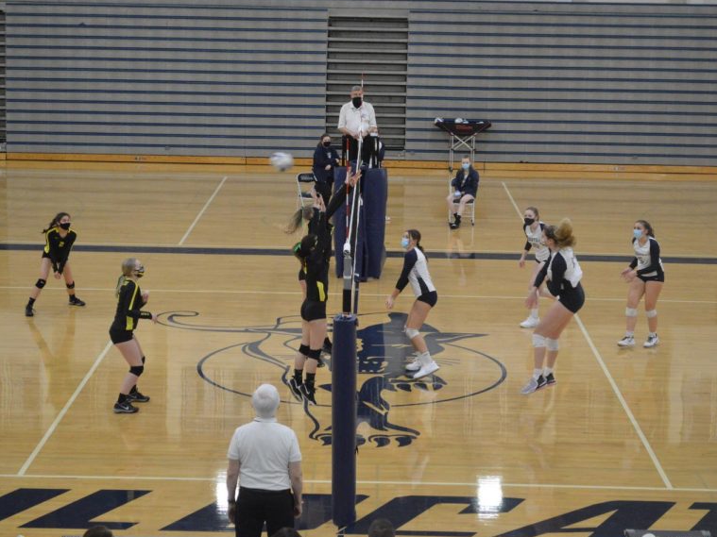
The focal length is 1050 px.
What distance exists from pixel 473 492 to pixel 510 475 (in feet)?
1.75

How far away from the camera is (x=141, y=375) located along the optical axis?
11780 millimetres

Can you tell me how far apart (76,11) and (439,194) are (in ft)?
37.4

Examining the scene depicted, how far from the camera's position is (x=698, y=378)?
1214 cm

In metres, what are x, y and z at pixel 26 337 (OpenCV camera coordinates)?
(-4.20, 0.87, 13.26)

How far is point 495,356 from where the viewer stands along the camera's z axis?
12.9 m

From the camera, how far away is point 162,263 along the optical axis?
678 inches

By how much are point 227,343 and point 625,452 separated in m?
5.34

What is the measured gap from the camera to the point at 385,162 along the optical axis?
28665 millimetres

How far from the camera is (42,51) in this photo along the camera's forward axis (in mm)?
28285

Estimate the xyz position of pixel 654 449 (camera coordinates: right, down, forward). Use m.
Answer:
(2.86, 1.75, 10.08)

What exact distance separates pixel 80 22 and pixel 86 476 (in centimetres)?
2138

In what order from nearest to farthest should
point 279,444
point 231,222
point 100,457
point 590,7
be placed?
point 279,444 → point 100,457 → point 231,222 → point 590,7

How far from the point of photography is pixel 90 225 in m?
20.2

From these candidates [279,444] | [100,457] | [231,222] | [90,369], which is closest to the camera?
[279,444]

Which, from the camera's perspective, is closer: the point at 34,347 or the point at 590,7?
the point at 34,347

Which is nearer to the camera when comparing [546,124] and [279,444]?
[279,444]

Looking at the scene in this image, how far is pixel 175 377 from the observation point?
1188cm

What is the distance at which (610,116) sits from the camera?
2859cm

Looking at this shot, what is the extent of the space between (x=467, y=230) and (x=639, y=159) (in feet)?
33.7

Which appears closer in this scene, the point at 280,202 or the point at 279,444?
the point at 279,444

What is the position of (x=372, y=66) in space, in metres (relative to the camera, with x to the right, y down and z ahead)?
(0.39, -5.57, 28.77)

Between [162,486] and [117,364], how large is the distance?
3.51 meters
